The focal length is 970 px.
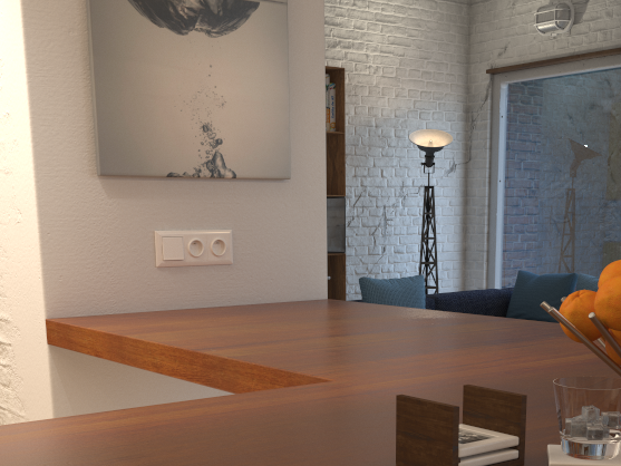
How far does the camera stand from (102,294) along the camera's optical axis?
2900 millimetres

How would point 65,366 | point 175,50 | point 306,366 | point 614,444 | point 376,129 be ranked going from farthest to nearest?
1. point 376,129
2. point 175,50
3. point 65,366
4. point 306,366
5. point 614,444

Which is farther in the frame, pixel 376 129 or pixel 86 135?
pixel 376 129

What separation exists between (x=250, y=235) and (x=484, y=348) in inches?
50.2

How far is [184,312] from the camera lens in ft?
9.64

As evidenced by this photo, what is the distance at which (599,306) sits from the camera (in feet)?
3.99

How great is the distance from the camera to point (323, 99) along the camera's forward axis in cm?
336

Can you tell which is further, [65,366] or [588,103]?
[588,103]

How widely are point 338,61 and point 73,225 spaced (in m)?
4.95

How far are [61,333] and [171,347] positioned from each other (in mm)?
641

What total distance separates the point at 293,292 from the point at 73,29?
104cm

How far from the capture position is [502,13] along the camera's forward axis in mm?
8049

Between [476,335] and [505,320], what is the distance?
0.34 metres

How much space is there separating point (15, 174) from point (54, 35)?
40 centimetres

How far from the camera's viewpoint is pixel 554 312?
1286 mm

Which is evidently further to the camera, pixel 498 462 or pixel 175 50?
pixel 175 50

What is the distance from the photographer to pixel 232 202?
3.16 meters

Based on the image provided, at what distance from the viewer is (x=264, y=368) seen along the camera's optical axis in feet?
6.13

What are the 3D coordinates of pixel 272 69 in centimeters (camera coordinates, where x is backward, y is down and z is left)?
(-322, -49, 12)

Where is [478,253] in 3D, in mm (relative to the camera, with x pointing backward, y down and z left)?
(-8231, 173, -1405)

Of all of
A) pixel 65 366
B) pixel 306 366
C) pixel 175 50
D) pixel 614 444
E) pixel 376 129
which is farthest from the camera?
pixel 376 129

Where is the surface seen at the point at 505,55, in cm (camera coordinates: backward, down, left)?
(-801, -135, -152)

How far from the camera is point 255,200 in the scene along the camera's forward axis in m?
3.21
